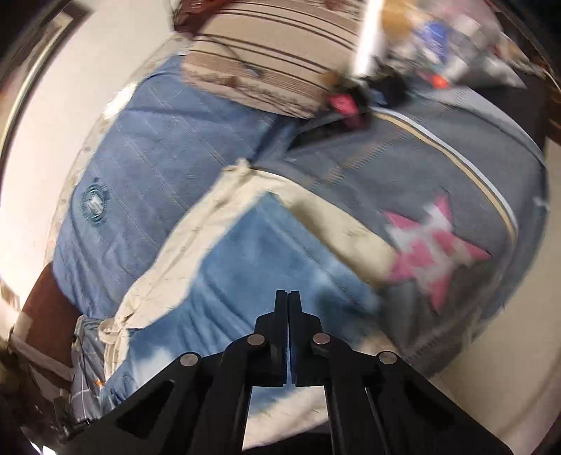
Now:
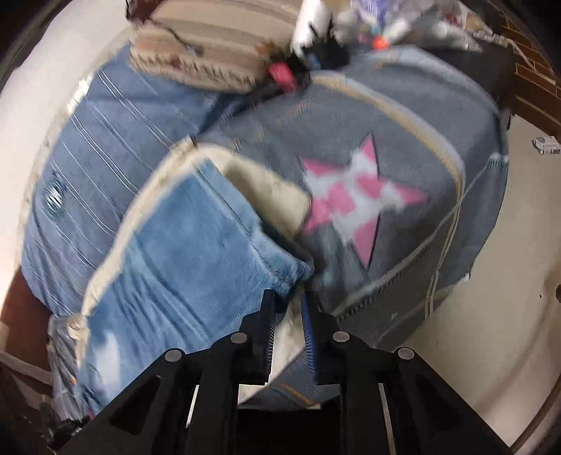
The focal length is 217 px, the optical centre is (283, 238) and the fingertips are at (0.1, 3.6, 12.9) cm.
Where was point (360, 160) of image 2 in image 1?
[437, 217]
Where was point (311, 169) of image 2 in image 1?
[395, 224]
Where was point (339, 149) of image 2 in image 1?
[417, 203]
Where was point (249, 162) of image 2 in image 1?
[328, 206]
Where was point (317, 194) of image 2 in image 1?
[401, 249]
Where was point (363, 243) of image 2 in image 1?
[439, 295]
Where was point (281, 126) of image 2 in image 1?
[356, 169]
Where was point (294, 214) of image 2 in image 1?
[379, 265]
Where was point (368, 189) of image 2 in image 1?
[444, 246]
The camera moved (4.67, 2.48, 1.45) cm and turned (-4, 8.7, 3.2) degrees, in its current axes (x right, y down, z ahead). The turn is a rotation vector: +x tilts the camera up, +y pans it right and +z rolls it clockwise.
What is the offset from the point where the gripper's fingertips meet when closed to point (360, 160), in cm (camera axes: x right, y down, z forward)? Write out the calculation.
In image 1: (437, 217)
Lens distortion: large, but it has little effect on this depth
Without the rotation = (437, 217) rotated by (4, -8.7, -3.2) degrees = (392, 197)
Shift in y = 197 − 160 = 37 px
Pixels from centre = 197 − 238 = -41 px
Depth = (focal length × move down − pixels from centre × move ahead) / shift = (217 × 2.48 − (-41) × 1.45) / 37 = (538.16 − (-59.45)) / 37 = 597.61 / 37 = 16.2 cm
Right of the camera ≈ 6.3 cm
Down from the camera ≈ -6.4 cm
From the fingertips = (right, down, depth) − fingertips = (6.3, -6.4, 16.2) − (0.1, 3.6, 12.9) = (6.2, -10.0, 3.3) cm
Between the fingers? no
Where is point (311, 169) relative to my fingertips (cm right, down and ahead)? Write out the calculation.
In image 1: (395, 224)
Lens distortion: too large to triangulate
Depth by eye ≈ 16.9 cm
Right of the camera ≈ 2.2 cm
Down from the camera ≈ -5.6 cm
From the fingertips = (right, down, depth) − fingertips = (2.2, -5.6, 16.9) − (0.1, 3.6, 12.9) = (2.1, -9.2, 4.0) cm
Between the fingers? no
